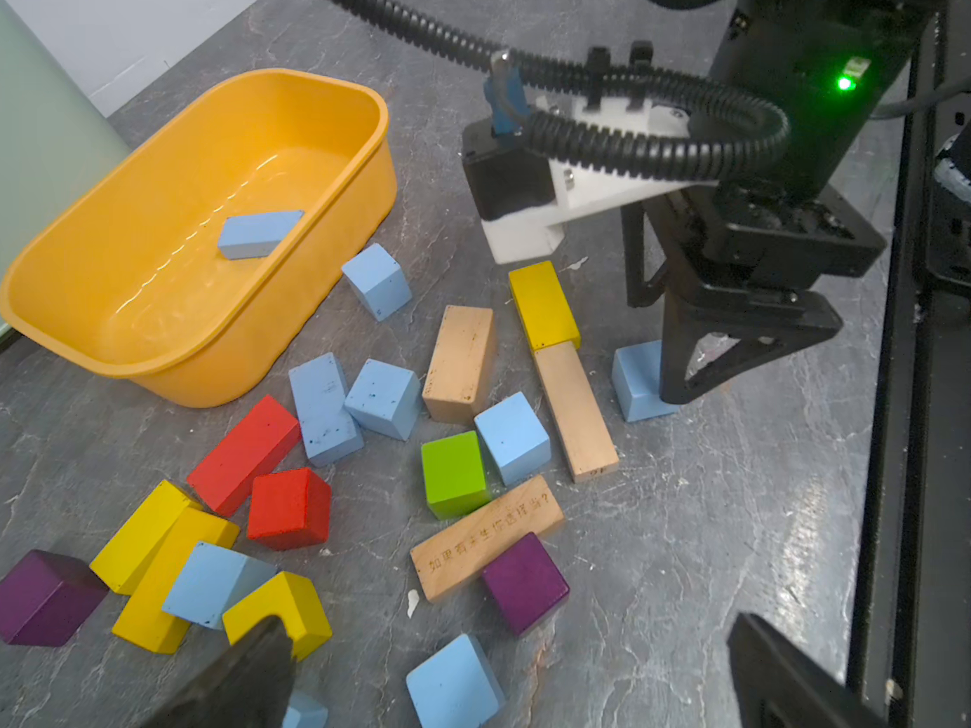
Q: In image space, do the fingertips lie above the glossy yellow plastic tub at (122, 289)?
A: No.
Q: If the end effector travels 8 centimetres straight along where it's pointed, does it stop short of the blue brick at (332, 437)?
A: yes
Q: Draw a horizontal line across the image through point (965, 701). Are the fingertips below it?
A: No.
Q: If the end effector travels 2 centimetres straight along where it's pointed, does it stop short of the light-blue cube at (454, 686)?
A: yes
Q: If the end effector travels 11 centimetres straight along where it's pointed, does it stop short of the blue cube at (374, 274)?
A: yes
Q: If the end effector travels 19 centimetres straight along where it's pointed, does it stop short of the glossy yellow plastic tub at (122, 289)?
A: yes
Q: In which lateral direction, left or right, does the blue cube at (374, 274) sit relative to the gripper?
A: Relative to the gripper, the blue cube at (374, 274) is on the left.
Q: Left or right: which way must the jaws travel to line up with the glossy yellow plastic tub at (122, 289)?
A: To line up with the glossy yellow plastic tub at (122, 289), the gripper must shift left.
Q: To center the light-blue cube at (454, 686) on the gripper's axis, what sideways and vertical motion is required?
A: The in-plane displacement from the gripper axis to the light-blue cube at (454, 686) amounts to 2.2 centimetres left and 10.8 centimetres down.
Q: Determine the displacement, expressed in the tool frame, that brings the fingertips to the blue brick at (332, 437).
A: The hand-frame displacement from the fingertips to the blue brick at (332, 437) is 9.9 centimetres left, 6.9 centimetres down and 15.5 centimetres forward.
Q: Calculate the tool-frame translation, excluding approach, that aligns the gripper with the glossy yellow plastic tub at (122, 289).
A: To center the glossy yellow plastic tub at (122, 289) on the tool axis, the gripper moves 27.7 centimetres left and 2.3 centimetres down.
